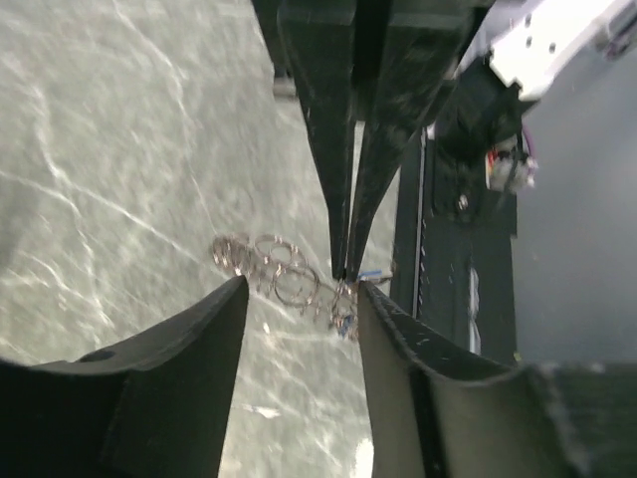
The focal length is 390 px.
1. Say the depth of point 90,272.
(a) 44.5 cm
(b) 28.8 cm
(a) 44.5 cm
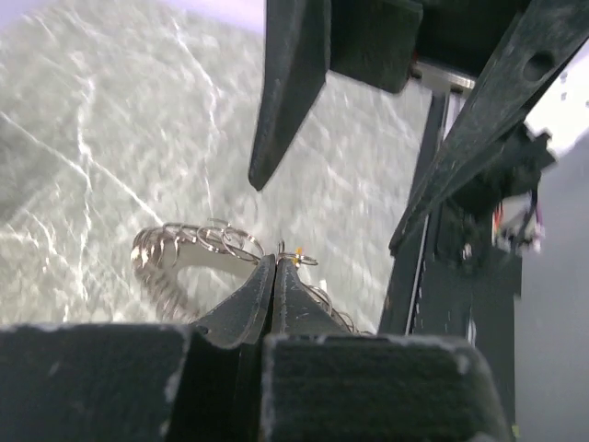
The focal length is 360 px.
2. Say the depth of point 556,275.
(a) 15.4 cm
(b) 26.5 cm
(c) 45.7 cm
(c) 45.7 cm
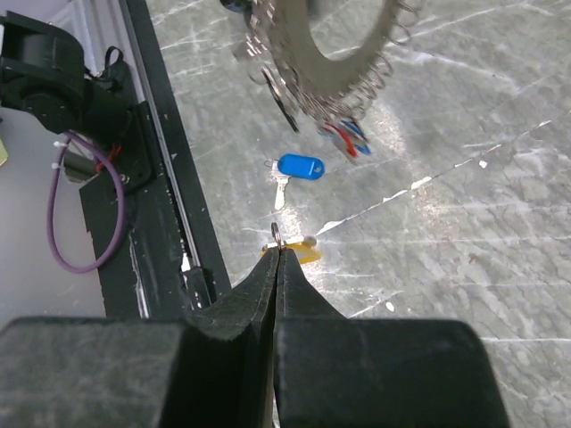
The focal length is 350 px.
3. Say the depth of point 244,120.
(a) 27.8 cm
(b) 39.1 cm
(b) 39.1 cm
